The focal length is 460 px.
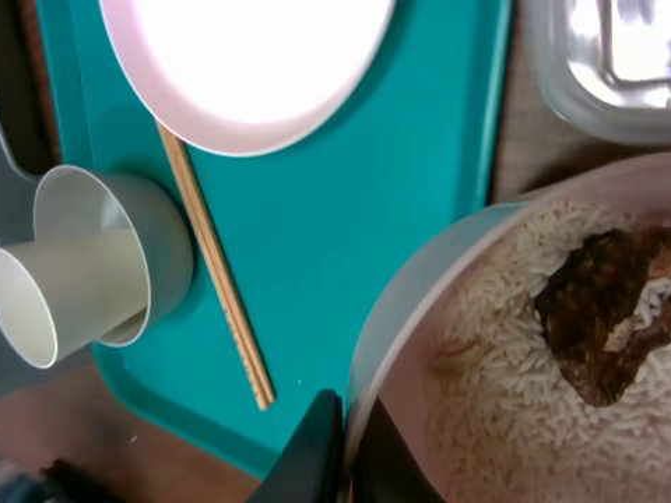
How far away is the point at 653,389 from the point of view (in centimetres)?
11.7

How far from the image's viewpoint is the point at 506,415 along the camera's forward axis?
0.125m

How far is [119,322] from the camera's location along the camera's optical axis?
0.950ft

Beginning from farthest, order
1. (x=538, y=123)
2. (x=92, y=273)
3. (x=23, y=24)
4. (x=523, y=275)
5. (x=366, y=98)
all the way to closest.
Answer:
1. (x=23, y=24)
2. (x=92, y=273)
3. (x=366, y=98)
4. (x=538, y=123)
5. (x=523, y=275)

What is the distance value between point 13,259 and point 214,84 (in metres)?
0.145

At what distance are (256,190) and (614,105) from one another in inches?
7.17

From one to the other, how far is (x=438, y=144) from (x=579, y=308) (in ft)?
0.360

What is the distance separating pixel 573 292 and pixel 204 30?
0.230 meters

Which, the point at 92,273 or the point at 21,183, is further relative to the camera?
the point at 21,183

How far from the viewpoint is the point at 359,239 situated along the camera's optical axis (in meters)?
0.241

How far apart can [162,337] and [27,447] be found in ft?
1.219

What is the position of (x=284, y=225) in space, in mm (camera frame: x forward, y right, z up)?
(264, -29, 15)

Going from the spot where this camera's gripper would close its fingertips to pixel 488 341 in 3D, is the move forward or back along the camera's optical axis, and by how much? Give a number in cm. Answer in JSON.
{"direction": "forward", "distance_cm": 2.7}

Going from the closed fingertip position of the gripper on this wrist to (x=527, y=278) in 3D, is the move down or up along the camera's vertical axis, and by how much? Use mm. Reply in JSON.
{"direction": "up", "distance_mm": 27}

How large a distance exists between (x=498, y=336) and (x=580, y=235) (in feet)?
0.111

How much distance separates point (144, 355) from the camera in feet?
1.224

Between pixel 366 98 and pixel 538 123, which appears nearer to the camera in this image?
pixel 538 123

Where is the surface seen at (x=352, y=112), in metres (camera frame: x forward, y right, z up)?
(0.223, 0.009, 0.068)

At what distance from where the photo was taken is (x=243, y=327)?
29.6 centimetres

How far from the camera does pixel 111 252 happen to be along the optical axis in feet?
0.927

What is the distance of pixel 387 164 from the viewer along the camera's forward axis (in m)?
0.221

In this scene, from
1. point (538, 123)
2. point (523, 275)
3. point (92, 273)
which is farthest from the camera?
point (92, 273)

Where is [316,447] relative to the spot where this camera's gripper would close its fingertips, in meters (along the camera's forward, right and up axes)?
(-0.027, -0.005, 0.005)

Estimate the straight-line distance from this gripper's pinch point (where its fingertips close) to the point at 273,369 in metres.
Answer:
0.214

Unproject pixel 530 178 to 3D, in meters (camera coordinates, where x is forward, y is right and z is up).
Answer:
(0.190, 0.083, 0.031)

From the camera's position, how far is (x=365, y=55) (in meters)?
0.192

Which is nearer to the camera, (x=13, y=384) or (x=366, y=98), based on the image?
(x=366, y=98)
